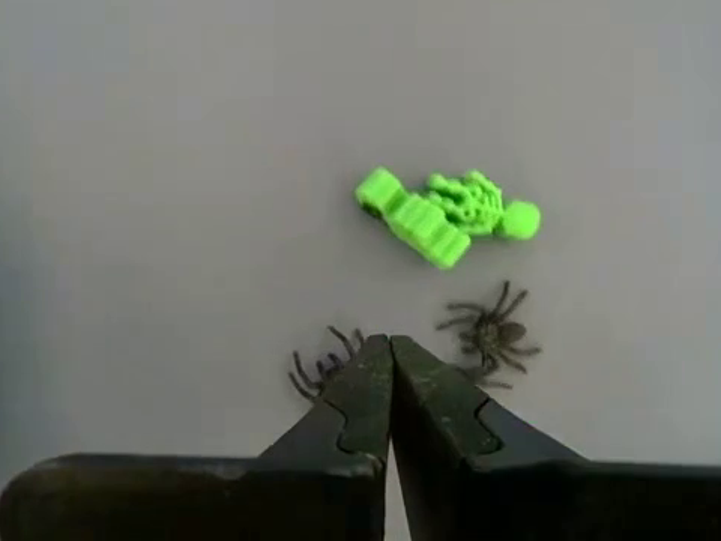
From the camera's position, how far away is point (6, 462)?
0.123 meters

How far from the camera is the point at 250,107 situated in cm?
13.6

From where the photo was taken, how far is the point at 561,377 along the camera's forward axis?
160 mm

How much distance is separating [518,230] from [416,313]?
0.126 feet

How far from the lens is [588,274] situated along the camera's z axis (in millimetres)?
162

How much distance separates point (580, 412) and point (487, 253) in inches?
2.41

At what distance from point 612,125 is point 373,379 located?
13.1cm

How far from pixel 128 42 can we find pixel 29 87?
0.029 metres

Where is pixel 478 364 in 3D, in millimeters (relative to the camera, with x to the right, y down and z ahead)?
(36, 29, 152)

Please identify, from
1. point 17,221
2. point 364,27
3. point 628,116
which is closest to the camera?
point 17,221

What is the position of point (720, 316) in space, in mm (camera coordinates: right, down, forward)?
(123, 16, 174)

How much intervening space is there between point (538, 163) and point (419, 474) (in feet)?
0.377

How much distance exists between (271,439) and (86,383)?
0.176 ft

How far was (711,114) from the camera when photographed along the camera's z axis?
17.1 centimetres

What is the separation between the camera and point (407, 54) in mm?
147

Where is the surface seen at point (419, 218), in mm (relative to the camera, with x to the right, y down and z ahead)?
(16, -14, 136)

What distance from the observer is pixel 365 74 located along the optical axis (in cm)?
14.4

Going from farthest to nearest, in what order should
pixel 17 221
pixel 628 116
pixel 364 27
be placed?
1. pixel 628 116
2. pixel 364 27
3. pixel 17 221

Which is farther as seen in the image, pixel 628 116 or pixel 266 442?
pixel 628 116

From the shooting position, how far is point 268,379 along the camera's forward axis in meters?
0.139

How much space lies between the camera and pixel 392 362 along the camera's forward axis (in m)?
0.089

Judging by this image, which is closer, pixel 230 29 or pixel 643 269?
pixel 230 29

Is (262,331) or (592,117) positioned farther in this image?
(592,117)
